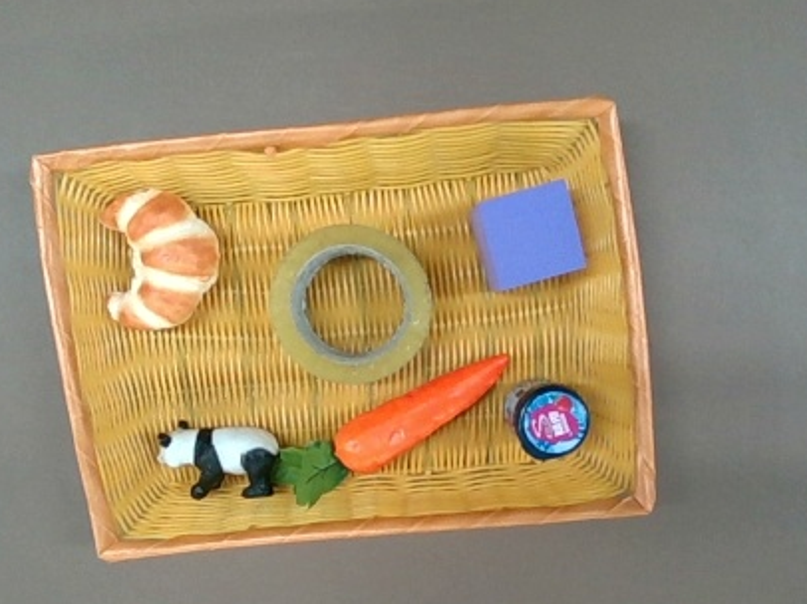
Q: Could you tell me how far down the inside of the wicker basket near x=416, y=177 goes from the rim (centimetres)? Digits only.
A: 6.2
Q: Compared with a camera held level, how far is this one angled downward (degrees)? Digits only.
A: 89
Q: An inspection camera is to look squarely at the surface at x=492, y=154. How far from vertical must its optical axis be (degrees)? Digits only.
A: 65
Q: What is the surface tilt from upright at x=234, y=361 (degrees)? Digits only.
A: 89
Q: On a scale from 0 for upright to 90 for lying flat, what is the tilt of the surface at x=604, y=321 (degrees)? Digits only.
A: 25
